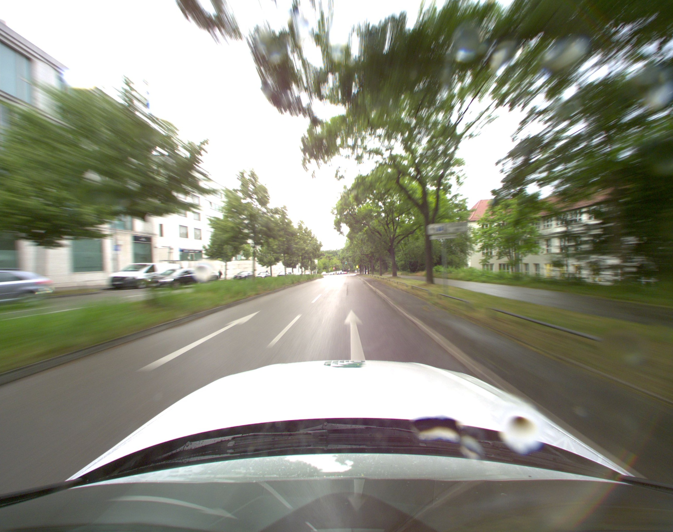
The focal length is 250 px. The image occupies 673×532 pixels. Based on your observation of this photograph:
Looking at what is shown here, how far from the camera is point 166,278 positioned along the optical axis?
16610mm

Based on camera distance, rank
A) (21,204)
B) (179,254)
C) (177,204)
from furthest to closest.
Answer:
(179,254) > (21,204) > (177,204)

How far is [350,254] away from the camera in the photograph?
5928cm

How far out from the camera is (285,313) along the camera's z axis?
27.4 feet

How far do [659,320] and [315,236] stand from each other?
38532 mm

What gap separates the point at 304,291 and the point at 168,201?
8785 mm

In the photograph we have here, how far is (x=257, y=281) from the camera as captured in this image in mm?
15781

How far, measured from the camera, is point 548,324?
5149 mm

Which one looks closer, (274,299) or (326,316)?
(326,316)

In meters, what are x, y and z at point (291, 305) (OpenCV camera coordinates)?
(-1.95, 1.62, 9.94)

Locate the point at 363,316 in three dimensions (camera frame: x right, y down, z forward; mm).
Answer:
(685, 1554, 7697)

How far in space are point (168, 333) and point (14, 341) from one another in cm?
247

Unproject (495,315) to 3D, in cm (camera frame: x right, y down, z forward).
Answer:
(377, 124, 617)

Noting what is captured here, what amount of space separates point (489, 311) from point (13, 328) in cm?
951

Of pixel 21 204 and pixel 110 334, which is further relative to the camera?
pixel 21 204

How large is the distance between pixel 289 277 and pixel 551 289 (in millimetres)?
20737

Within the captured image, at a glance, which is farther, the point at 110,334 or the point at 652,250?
the point at 652,250

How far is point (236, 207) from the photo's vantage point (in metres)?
15.1

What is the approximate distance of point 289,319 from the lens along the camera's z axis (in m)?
7.32

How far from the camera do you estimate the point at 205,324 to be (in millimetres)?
7011

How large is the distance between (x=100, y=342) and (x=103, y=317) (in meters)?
1.71

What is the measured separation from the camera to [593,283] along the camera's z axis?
31.8ft

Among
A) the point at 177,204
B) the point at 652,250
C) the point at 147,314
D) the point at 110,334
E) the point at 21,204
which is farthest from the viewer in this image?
the point at 21,204
